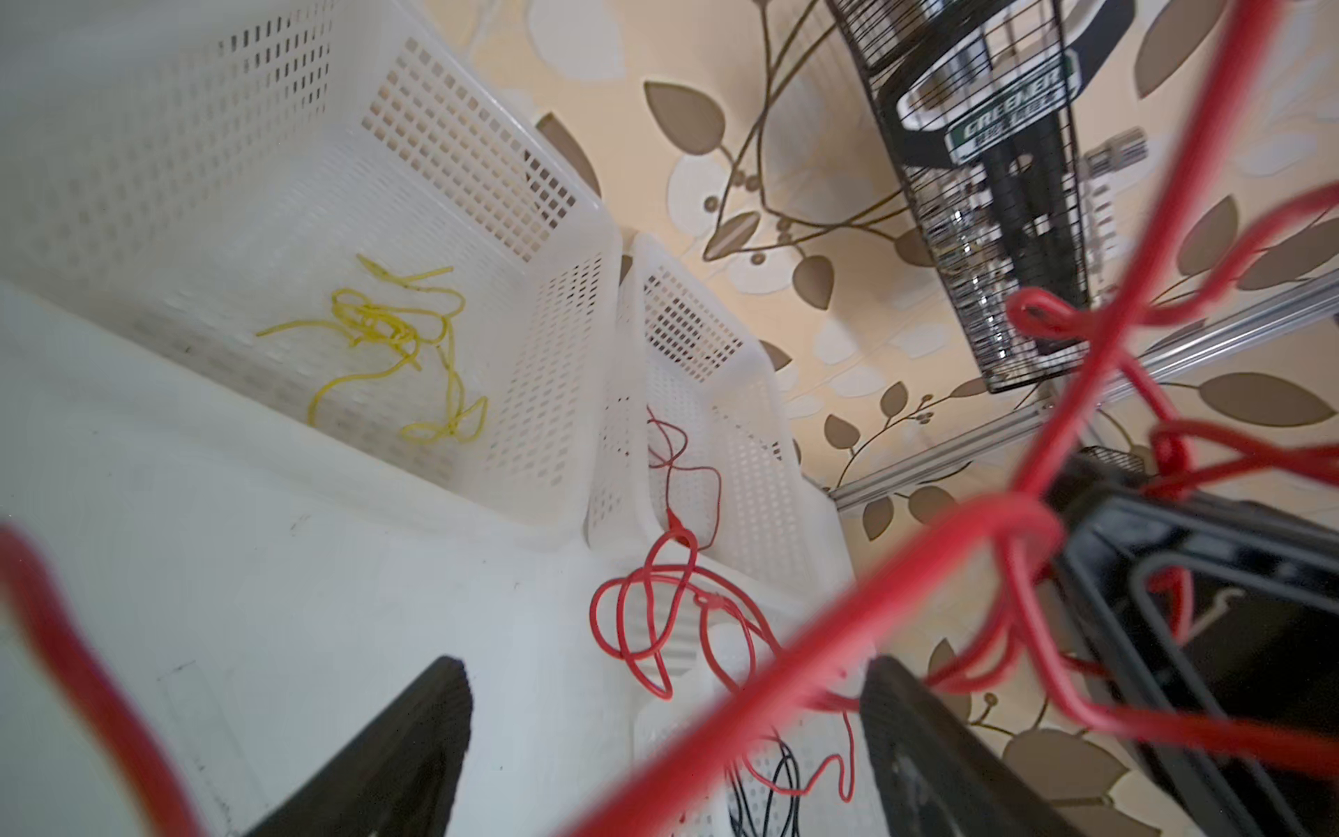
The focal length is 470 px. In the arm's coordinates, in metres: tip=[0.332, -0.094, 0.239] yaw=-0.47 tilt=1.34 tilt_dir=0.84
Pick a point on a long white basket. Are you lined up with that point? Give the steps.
Long white basket: at (230, 144)
Going straight down, the gripper lands at: (664, 687)
Gap right in the image ≈ -0.177 m
Gap up in the image ≈ 0.270 m
Image right, in the arm's axes = (cos(yaw), sin(yaw)) = (cos(-0.47), sin(-0.47)) = (0.892, -0.453)
Image up, in the arm's axes = (-sin(yaw), cos(yaw)) = (0.453, 0.892)
Move = gap right × image right + gap up × image up = -0.177 × (0.892, -0.453) + 0.270 × (0.453, 0.892) = (-0.036, 0.321) m
Target = tip + move = (0.332, -0.094) + (-0.036, 0.321) = (0.296, 0.227) m
Distance to move = √((-0.036)² + 0.321²) = 0.323 m
Lined up (within 0.02 m)? 0.323 ≥ 0.02, so no
